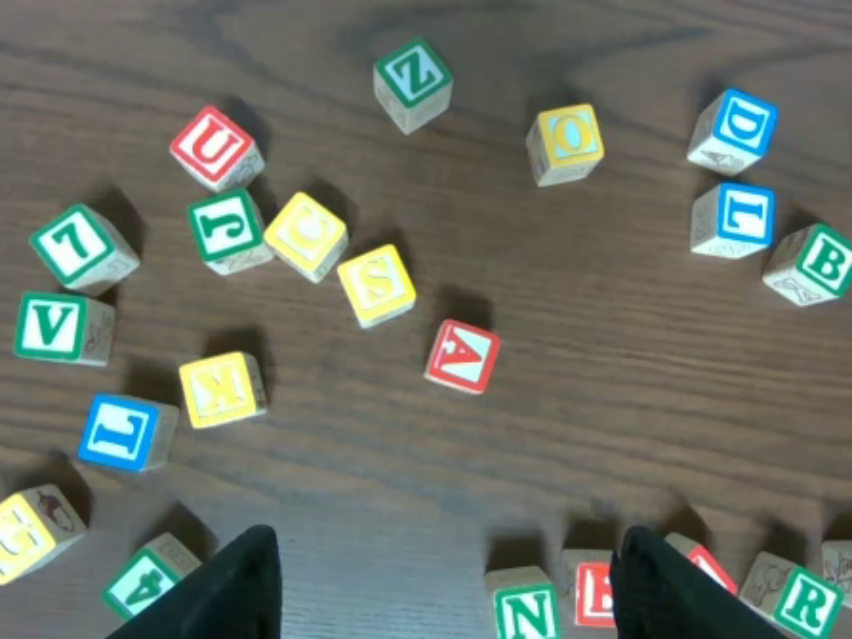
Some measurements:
If someone slid the red-rimmed cube at pixel (216, 151) over to the block at pixel (29, 527), would it travel up or down in the frame?
=> down
Are the gripper's fingertips right or left of the block at pixel (29, 527) from this viewpoint?
=> right
If we want the gripper closer to the red-rimmed cube at pixel (216, 151), do we nudge it right or left?
=> left
